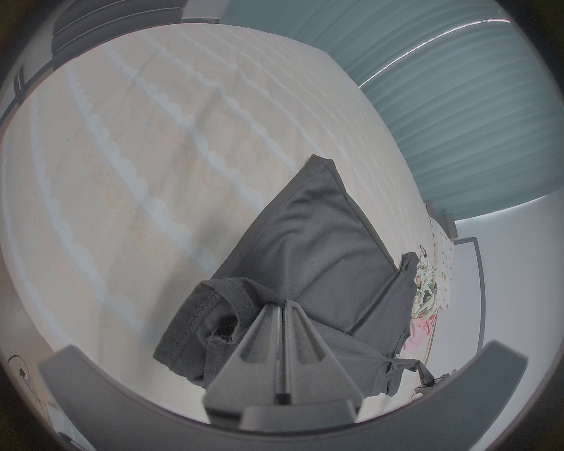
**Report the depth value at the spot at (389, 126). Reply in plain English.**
It's 40.5 inches away.

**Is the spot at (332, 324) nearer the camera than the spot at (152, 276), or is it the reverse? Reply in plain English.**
The spot at (152, 276) is closest.

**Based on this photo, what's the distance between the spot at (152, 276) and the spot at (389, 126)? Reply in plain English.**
That's roughly 66.6 inches.

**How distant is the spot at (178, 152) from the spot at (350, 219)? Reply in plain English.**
9.6 inches or so.

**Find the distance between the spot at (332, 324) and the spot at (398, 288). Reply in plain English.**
Best guess: 10.5 inches.

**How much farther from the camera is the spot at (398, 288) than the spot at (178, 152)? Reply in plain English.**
I'd say 7.6 inches.

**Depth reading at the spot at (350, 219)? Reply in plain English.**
Around 9.1 inches.

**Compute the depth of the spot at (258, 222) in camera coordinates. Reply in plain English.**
6.1 inches, roughly.

